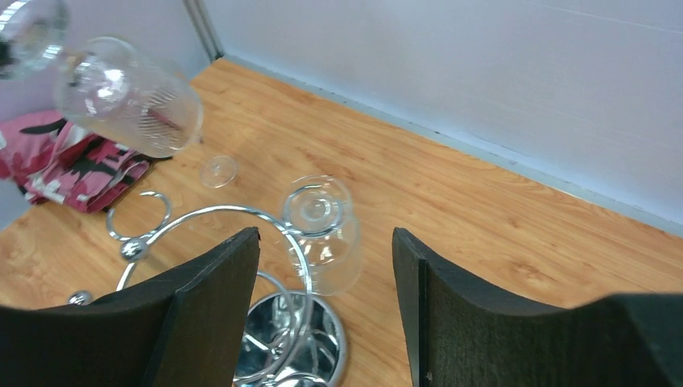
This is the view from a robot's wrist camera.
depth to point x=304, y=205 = 269 mm.
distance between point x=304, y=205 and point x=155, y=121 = 124 mm.
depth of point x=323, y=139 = 626 mm.
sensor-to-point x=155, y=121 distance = 249 mm.
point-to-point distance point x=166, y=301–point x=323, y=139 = 566 mm.
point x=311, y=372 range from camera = 402 mm.
